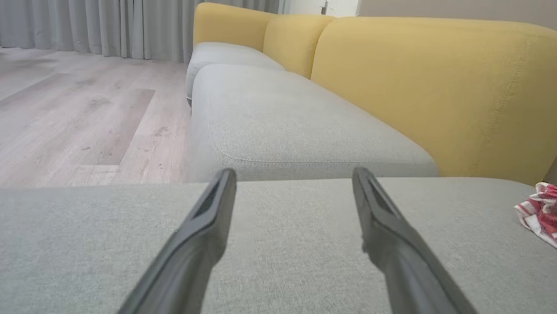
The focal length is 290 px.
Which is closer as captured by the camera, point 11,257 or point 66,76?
point 11,257

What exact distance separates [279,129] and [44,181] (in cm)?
82.0

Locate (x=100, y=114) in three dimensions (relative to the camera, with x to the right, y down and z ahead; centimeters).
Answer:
(-91.4, -21.8, 152.6)

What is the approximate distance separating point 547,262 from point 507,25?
600 mm

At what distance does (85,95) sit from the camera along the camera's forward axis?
1784mm

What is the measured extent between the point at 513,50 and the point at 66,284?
82.0 cm

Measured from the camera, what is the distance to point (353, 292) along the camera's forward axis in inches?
8.79

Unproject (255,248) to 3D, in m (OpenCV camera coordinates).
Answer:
(-0.020, 0.080, 0.256)

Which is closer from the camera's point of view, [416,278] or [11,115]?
[416,278]

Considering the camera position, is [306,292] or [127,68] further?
[127,68]

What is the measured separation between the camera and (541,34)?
1.918 feet

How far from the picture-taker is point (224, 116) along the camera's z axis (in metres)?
0.70

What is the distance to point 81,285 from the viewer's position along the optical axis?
0.665ft

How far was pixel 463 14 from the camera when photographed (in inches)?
40.17

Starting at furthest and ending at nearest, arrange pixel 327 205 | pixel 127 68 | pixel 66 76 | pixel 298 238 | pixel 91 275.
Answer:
pixel 127 68 → pixel 66 76 → pixel 327 205 → pixel 298 238 → pixel 91 275

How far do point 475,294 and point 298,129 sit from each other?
461 millimetres

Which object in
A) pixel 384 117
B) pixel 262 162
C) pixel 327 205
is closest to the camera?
pixel 327 205

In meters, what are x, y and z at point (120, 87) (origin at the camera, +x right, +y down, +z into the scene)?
(-1.108, -0.491, 2.078)

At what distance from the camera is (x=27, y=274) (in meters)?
0.21

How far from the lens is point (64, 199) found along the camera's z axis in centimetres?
30.6

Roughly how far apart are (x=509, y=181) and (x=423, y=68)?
39.4cm

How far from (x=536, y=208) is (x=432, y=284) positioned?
1.343 ft

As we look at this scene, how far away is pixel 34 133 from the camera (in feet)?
4.03
